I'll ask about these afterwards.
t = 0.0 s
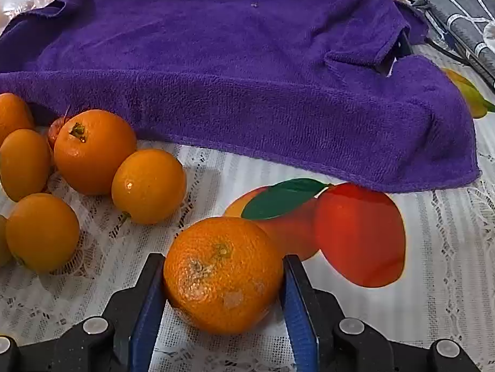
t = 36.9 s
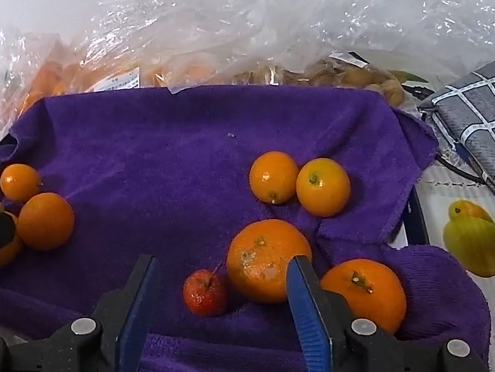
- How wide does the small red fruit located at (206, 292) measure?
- About 0.9 inches
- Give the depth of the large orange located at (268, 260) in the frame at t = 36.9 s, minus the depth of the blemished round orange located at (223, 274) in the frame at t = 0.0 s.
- 1.7 inches
